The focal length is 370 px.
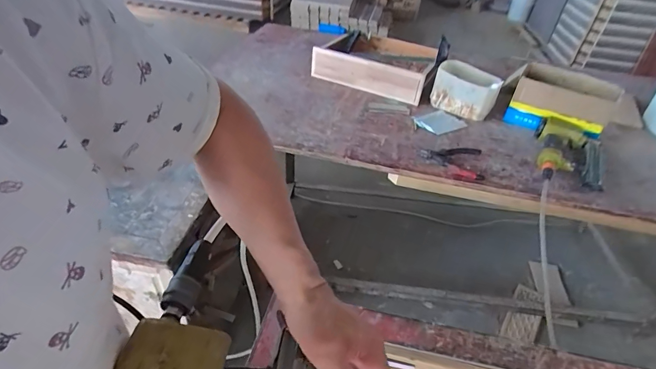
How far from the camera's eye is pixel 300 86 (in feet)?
3.98

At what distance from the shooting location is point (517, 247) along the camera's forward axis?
1.75 metres

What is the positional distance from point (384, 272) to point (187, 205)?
1315mm

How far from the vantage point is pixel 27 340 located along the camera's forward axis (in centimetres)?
18.2

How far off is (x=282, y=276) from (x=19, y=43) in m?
0.24

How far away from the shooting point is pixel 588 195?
0.83 meters

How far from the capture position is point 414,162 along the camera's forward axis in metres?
0.93

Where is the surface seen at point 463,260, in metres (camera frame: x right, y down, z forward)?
(0.692, 0.389, 1.871)

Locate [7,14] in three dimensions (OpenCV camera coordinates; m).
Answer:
(-0.150, -0.079, 0.175)

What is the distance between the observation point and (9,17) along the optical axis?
17.5 cm

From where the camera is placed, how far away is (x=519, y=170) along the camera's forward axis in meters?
0.89

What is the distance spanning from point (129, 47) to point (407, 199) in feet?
5.92

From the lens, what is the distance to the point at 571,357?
0.48 m

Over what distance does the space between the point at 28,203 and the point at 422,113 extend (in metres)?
1.06

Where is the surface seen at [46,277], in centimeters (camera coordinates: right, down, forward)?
(-14.4, 4.8, 18.9)

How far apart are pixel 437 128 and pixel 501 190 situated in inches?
12.40

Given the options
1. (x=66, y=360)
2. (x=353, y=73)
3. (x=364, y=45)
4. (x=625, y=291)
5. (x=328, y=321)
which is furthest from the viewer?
(x=625, y=291)

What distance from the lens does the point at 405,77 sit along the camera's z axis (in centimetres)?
110.7

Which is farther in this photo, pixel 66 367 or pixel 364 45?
pixel 364 45

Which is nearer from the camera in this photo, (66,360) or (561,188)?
(66,360)

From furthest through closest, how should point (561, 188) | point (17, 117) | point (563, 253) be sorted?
point (563, 253) → point (561, 188) → point (17, 117)

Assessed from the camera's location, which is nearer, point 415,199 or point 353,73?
point 353,73

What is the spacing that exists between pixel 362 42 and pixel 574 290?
1.52m
